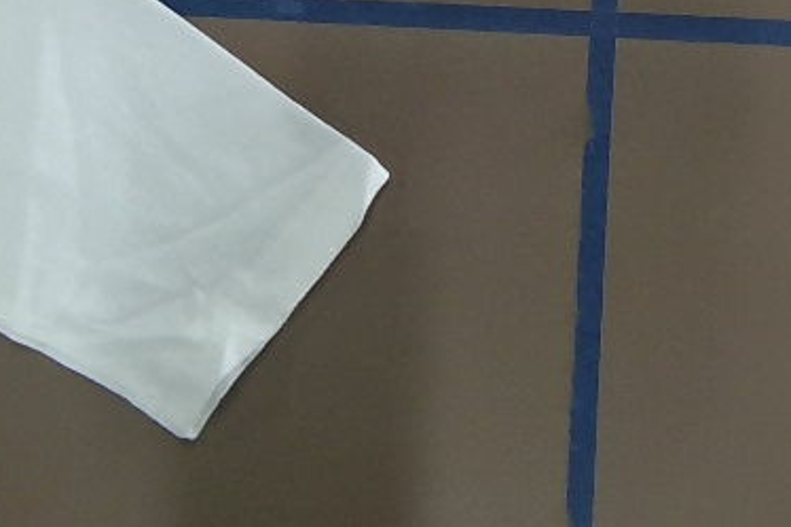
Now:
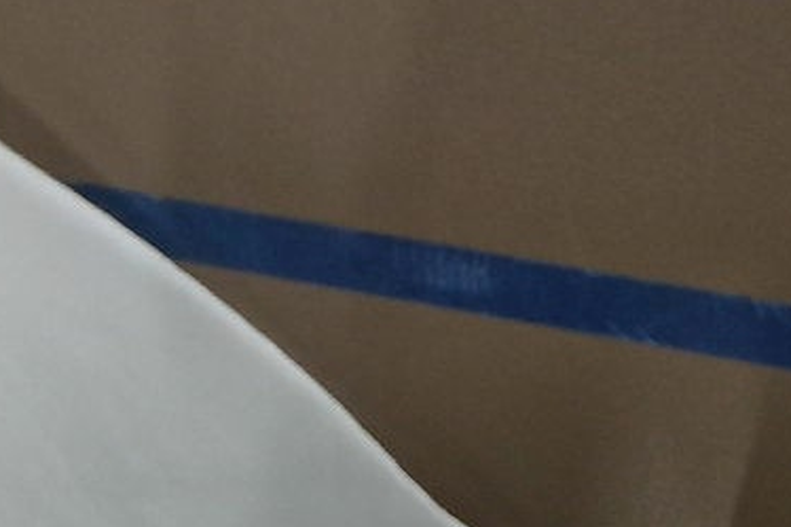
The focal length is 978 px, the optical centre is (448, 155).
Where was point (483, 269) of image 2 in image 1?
[299, 2]
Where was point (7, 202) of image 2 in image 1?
out of view
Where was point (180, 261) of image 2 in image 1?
[176, 14]
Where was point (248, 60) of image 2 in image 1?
out of view
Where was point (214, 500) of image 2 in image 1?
[192, 114]
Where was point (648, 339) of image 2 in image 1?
[366, 22]
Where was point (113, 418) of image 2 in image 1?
[147, 83]
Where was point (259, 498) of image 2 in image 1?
[211, 110]
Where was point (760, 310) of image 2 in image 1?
[406, 5]
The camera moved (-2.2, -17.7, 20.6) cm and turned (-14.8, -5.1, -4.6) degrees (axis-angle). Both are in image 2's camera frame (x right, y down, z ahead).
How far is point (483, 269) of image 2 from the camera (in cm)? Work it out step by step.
Match in image 1: (299, 2)
Lens distortion: small
Without the rotation = (299, 2) rotated by (14.8, 5.1, 4.6) degrees = (403, -280)
Parallax in y = -280 - 269 = -549 px
Pixels from centre = -280 - 155 = -435 px
Depth = (focal length * move down - pixels from centre * move ahead) / parallax = (978 * (-17.7) - (-435) * 20.6) / (-549) = (-17310.6 - (-8961)) / (-549) = -8349.6 / (-549) = 15.2 cm
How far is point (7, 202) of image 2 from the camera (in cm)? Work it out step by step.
Match in image 1: out of view, so can't triangulate
Depth ~ 15.8 cm
